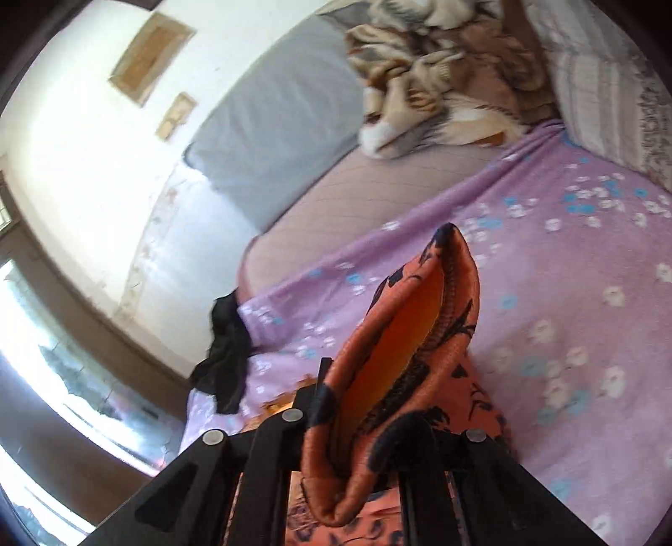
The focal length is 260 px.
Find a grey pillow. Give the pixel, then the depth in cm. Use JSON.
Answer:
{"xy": [273, 139], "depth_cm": 51.5}

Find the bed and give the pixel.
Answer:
(588, 261)

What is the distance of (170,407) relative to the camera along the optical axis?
1.02 metres

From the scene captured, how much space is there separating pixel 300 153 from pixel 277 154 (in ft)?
0.19

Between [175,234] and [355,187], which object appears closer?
[355,187]

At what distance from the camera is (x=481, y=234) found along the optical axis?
34.5cm

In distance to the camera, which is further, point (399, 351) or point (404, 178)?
point (404, 178)

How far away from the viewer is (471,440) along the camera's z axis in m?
0.06

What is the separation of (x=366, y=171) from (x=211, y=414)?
761 millimetres

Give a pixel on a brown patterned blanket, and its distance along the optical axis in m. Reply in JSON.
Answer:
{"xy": [437, 84], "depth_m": 0.324}

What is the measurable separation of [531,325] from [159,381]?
4.819 feet

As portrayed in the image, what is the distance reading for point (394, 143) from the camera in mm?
383

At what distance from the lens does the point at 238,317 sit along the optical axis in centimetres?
67.8

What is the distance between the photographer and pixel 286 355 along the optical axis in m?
0.53

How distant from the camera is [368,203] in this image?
44.8 cm

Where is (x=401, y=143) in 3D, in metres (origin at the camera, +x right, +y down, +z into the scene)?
(0.105, -0.263, 0.380)

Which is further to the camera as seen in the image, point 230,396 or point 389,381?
point 230,396

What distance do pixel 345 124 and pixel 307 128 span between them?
0.284 ft

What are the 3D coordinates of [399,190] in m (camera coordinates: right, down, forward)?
(0.103, -0.184, 0.418)

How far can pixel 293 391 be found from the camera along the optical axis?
451 millimetres
